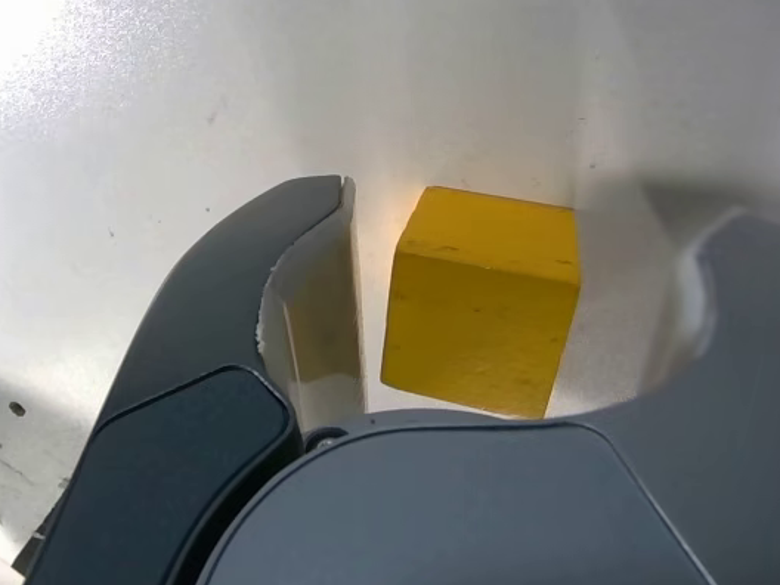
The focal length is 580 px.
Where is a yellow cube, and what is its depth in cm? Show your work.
Position in the image: (486, 266)
Edge pixels: (392, 287), (572, 317)
Apparent size = √((572 − 392)² + (317 − 287)²) = 182 px
True size ≈ 3.8 cm
Depth = focal length × true size ÷ apparent size = 580 × 3.8 ÷ 182 = 12.1 cm
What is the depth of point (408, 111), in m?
0.16
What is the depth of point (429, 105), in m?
0.15
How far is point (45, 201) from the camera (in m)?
0.21
